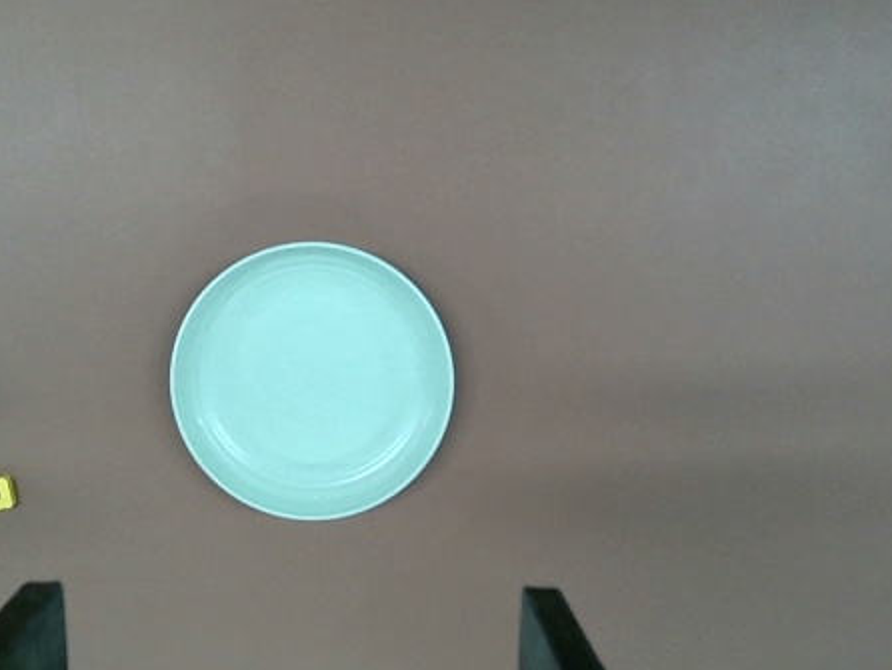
end effector to the blue plate located at 313,359 axial (m): 0.398
